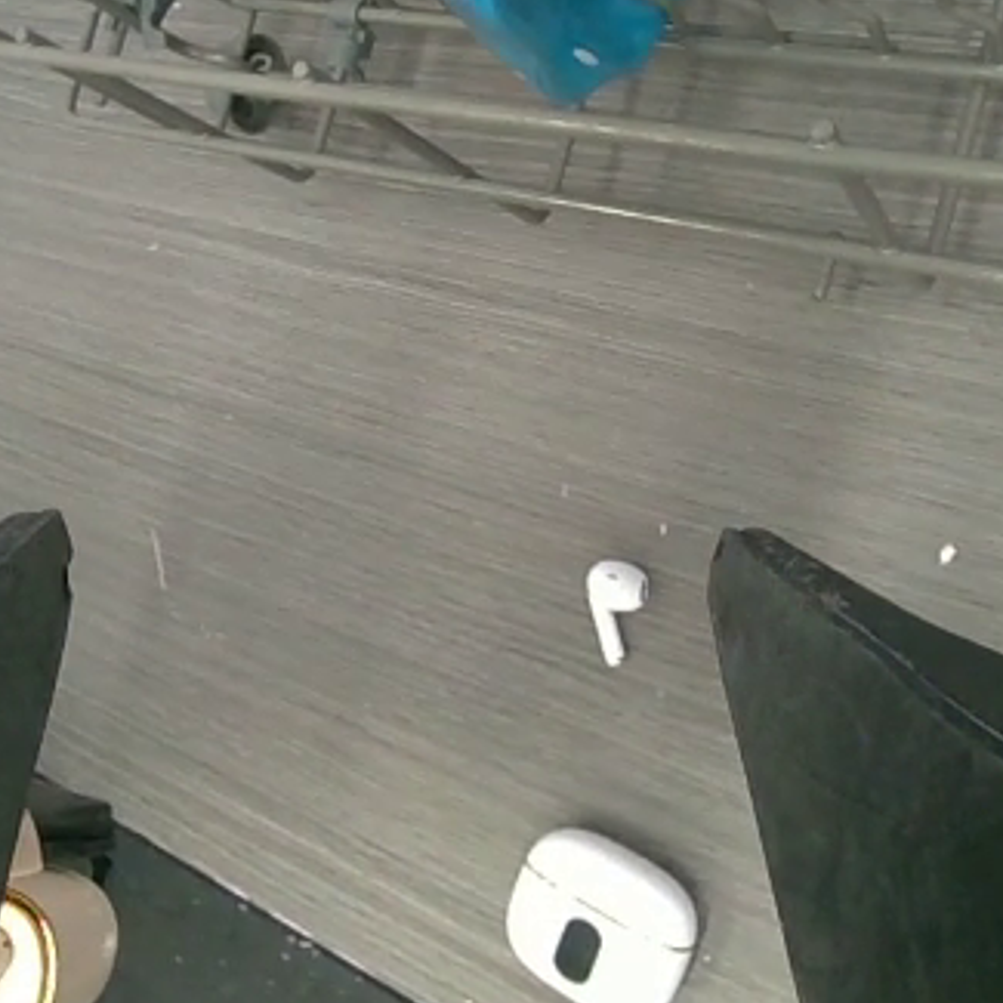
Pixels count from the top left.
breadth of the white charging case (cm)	5.2
